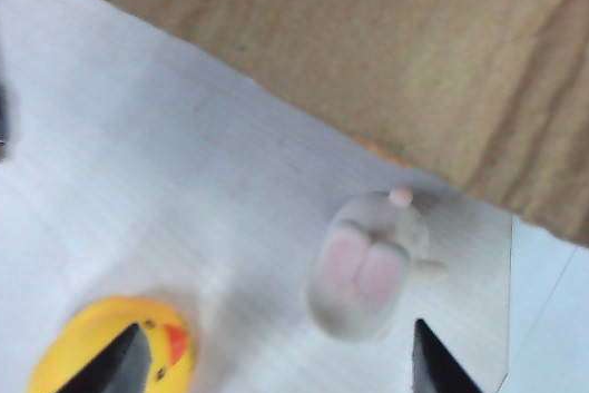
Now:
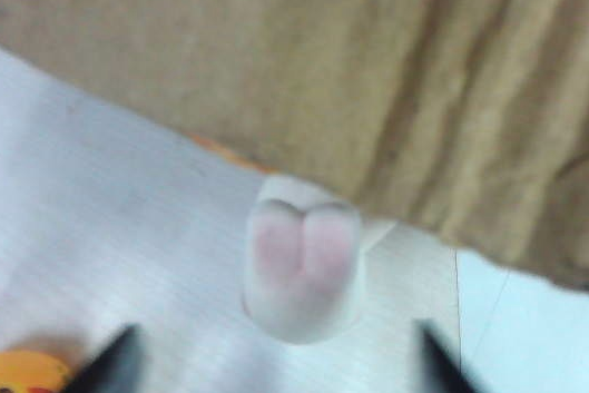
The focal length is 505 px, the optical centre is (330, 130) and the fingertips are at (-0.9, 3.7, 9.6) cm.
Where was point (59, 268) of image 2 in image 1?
[179, 236]
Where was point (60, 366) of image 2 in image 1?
[181, 316]
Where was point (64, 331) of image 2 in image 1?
[180, 288]
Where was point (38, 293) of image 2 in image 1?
[161, 255]
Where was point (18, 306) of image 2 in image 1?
[145, 264]
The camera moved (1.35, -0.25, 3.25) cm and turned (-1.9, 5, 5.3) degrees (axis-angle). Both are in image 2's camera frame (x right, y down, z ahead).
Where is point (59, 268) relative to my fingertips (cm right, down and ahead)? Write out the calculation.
In image 1: (179, 236)
Lens distortion: small
With the camera's turn undone = (179, 236) rotated by (1.9, -5, -5.3) degrees = (141, 237)
Shift in x = 141 - 59 = 82 px
Pixels from centre = 141 - 330 = -189 px
Depth = (focal length * move right - pixels from centre * move ahead) / shift = (505 * 1.35 - (-189) * 3.25) / 82 = (681.75 - (-614.25)) / 82 = 1296 / 82 = 15.8 cm
Right of the camera = (x - centre x) * depth / focal length = (59 - 330) * 15.8 / 505 = -8.5 cm
Down from the camera = (y - centre y) * depth / focal length = (268 - 130) * 15.8 / 505 = 4.3 cm
Offset = (right, down, depth) - fingertips = (-8.5, 4.3, 15.8) - (-0.9, 3.7, 9.6) = (-7.6, 0.6, 6.2) cm
Between the fingers? no
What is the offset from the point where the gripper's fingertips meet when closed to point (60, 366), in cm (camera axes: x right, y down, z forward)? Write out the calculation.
In image 1: (181, 316)
Lens distortion: small
With the camera's turn undone = (181, 316) rotated by (1.9, -5, -5.3) degrees = (152, 317)
Shift in x = 152 - 60 = 92 px
Pixels from centre = 152 - 330 = -178 px
Depth = (focal length * move right - pixels from centre * move ahead) / shift = (505 * 1.35 - (-178) * 3.25) / 92 = (681.75 - (-578.5)) / 92 = 1260.25 / 92 = 13.7 cm
Right of the camera = (x - centre x) * depth / focal length = (60 - 330) * 13.7 / 505 = -7.3 cm
Down from the camera = (y - centre y) * depth / focal length = (366 - 130) * 13.7 / 505 = 6.4 cm
Offset = (right, down, depth) - fingertips = (-7.3, 6.4, 13.7) - (-0.9, 3.7, 9.6) = (-6.4, 2.7, 4.1) cm
Between the fingers? no
